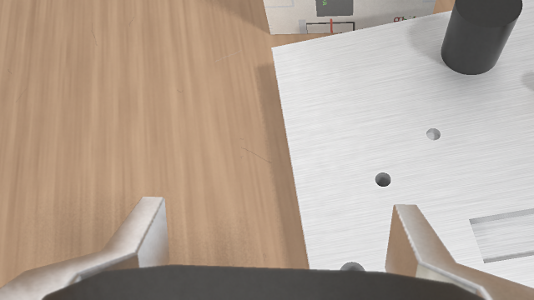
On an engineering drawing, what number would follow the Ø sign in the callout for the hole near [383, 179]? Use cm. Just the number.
0.8

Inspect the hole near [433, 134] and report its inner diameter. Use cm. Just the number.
0.7

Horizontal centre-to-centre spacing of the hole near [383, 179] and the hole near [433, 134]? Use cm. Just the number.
3.8

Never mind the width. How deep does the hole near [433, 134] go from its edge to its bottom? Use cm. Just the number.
0.5

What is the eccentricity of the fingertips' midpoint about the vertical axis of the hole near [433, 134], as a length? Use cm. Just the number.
10.9

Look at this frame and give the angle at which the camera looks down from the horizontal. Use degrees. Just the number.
63

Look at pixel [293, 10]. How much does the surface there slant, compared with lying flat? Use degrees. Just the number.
90

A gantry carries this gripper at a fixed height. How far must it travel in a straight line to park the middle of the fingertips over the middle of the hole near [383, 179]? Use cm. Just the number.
7.2

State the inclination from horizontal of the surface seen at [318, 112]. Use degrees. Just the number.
0

